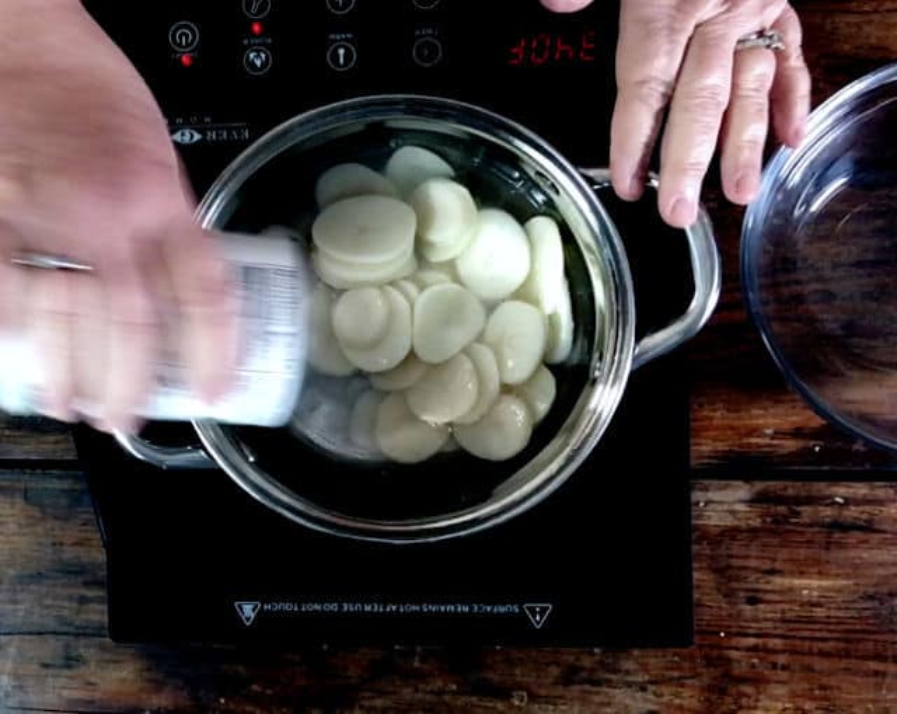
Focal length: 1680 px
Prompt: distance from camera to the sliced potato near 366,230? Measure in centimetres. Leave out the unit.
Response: 73.2

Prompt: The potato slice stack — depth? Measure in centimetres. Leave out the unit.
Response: 74.6

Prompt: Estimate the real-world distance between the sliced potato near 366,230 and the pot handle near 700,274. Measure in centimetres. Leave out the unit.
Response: 14.5

